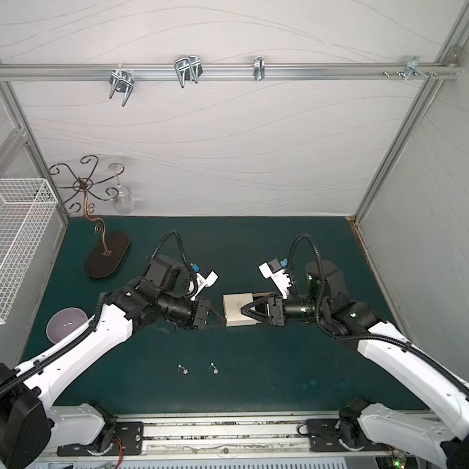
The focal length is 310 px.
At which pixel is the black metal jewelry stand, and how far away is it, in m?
(99, 264), 1.073 m
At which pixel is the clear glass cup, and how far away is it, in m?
(123, 202), 1.017 m
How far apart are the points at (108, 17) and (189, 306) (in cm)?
72.5
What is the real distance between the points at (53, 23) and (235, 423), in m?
1.108
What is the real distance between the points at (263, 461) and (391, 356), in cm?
42.9
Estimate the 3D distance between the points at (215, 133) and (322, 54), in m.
0.362
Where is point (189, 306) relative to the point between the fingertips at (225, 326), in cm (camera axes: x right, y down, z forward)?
-8.2, -5.6, -5.0
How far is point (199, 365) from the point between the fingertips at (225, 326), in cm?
21.9
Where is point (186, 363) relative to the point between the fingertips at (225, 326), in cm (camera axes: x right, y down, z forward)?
-9.8, 14.3, 15.0
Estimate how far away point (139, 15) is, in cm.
74.9
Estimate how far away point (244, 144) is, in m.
1.011
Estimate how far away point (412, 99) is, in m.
0.920
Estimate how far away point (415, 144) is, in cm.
96.3
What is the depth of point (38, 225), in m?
0.745
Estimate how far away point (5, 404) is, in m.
0.444
